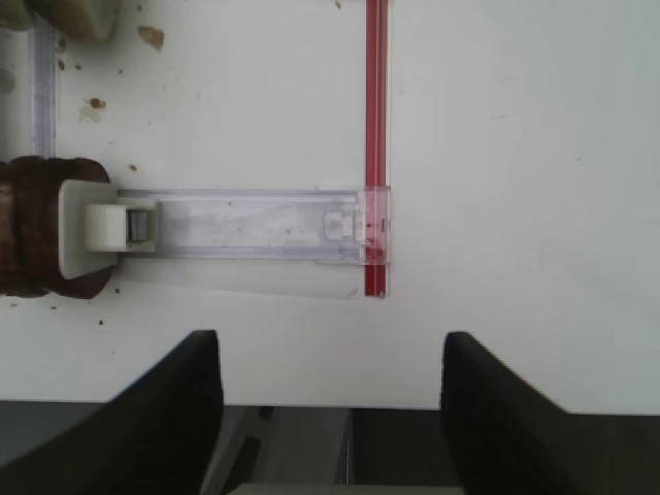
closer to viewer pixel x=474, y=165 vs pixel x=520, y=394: pixel x=520, y=394
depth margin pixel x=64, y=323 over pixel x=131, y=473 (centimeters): 18
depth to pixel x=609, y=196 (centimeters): 24
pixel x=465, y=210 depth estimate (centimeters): 25
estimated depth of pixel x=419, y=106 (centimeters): 24
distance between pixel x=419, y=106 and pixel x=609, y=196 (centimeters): 10
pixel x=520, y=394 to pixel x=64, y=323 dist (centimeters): 24
